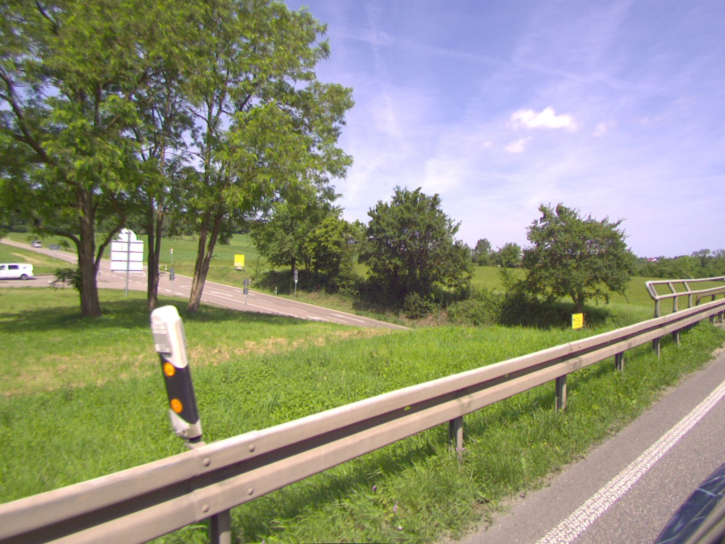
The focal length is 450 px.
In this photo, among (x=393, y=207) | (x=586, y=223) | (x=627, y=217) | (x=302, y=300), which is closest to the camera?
(x=586, y=223)

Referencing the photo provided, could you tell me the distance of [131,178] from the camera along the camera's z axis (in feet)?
46.2

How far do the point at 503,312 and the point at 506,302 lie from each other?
95 centimetres

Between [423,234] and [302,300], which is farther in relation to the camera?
[302,300]

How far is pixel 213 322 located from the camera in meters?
18.3

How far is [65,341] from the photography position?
455 inches

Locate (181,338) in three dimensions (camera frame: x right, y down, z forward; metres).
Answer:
(-5.09, 1.79, 12.53)

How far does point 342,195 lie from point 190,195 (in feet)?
22.2

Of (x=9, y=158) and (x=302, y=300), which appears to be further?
(x=302, y=300)

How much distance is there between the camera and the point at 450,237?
44.3 meters

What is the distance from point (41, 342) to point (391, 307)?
3585 centimetres

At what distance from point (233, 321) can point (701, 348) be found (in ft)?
50.5

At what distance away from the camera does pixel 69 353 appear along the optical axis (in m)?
9.64

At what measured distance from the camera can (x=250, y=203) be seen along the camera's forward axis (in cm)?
1715

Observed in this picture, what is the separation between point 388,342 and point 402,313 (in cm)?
3365

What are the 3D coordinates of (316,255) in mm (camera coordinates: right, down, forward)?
(-5575, -1955, 54520)

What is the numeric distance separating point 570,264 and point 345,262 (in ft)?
82.4

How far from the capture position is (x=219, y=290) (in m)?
56.6

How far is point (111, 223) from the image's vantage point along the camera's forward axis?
52.4ft

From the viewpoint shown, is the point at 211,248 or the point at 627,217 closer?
the point at 211,248

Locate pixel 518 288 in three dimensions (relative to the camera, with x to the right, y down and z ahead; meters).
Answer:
(13.42, 1.35, 39.14)

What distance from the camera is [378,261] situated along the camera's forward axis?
42704 millimetres

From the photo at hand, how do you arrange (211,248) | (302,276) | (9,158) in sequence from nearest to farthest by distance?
(9,158) < (211,248) < (302,276)
